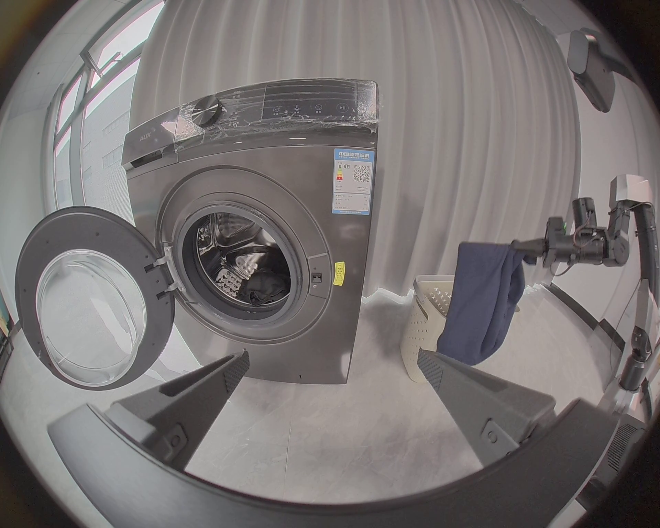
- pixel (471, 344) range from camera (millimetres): 376
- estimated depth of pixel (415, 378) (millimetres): 560
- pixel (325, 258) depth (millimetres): 350
